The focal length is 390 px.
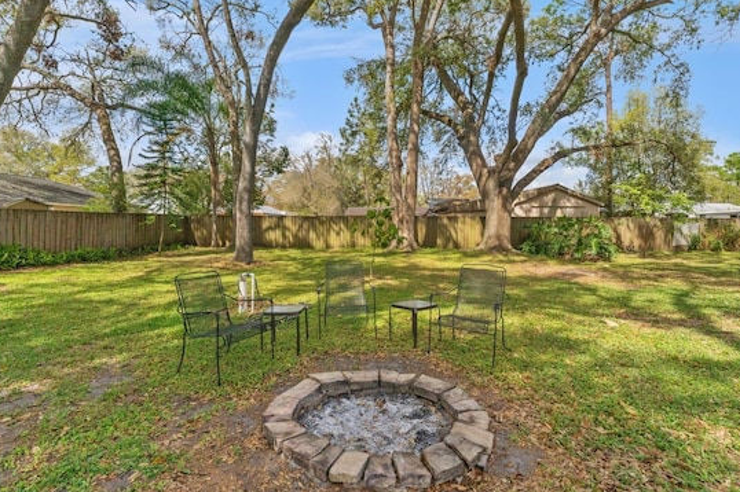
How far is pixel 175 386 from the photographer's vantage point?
10.8ft

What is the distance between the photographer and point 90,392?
125 inches

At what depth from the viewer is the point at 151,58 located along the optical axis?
13859 millimetres

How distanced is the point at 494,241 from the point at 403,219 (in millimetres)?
3420

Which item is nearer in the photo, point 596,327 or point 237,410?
point 237,410

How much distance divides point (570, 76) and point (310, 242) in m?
11.7

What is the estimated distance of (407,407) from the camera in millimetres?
2916

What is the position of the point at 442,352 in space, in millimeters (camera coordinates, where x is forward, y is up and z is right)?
(4194, -1117, 757)

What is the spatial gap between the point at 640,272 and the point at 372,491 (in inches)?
410

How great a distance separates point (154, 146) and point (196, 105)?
2537 mm

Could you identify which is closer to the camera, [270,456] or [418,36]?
[270,456]

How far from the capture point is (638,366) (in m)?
3.81

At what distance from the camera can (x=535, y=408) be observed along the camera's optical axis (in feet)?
9.67

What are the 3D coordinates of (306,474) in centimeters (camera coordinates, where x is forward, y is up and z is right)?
(215, -123, -35)

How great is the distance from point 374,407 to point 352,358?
1.09 m

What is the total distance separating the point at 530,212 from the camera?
843 inches

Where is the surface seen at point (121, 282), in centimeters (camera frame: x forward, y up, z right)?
(814, -75, -516)

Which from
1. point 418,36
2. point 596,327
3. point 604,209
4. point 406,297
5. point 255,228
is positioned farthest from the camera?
point 604,209

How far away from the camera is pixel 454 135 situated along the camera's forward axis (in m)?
16.2

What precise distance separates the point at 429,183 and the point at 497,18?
2291 cm

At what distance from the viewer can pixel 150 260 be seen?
12.1 m

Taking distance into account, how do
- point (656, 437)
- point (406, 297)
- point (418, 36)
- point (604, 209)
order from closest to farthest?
1. point (656, 437)
2. point (406, 297)
3. point (418, 36)
4. point (604, 209)

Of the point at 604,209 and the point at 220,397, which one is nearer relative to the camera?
the point at 220,397
